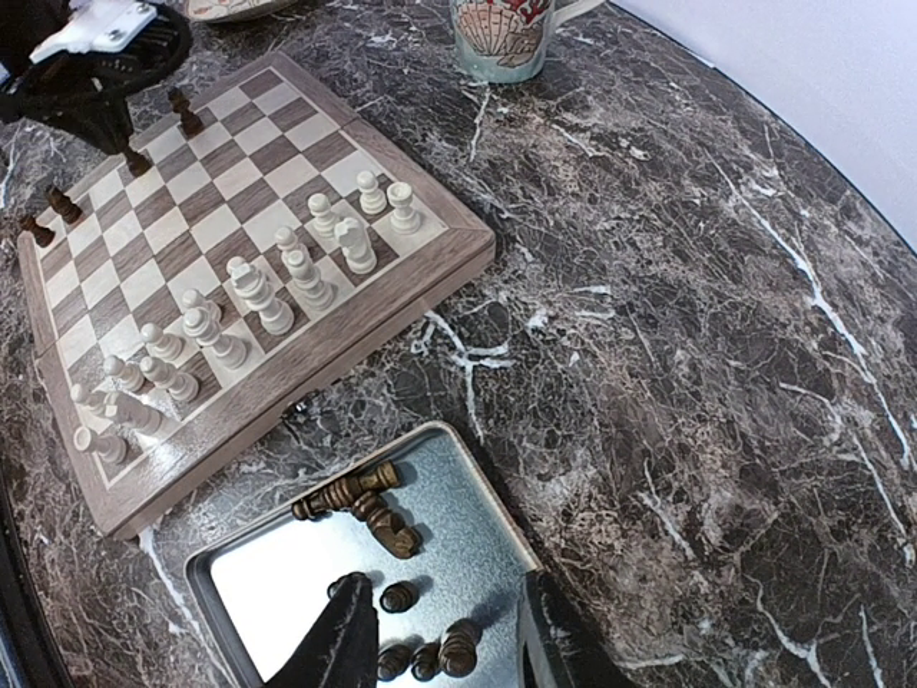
To be level with the chessboard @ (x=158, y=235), the gripper must still advance 0.233 metres.
To be level with the metal tray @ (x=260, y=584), the gripper must still advance 0.088 metres.
To be level with the mug, the gripper must still advance 0.324 metres.
Aligning the TCP with the mug requires a shift to the right.
The sideways and vertical offset from the gripper's axis to the chessboard is 0.198 metres to the left and 0.029 metres up.
Horizontally, the metal tray is offset from the gripper to the left.
